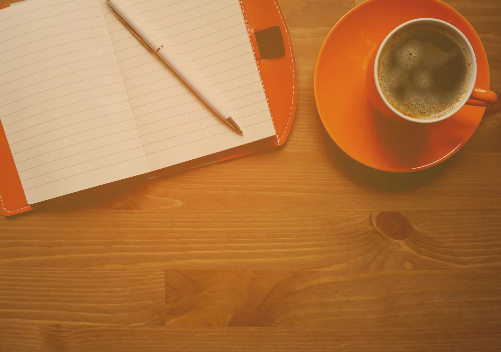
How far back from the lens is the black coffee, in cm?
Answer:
27.9 centimetres
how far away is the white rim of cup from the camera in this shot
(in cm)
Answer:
26.5 centimetres
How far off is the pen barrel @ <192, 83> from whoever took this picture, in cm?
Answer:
30.2 centimetres
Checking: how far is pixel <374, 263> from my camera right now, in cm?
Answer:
32.4 centimetres
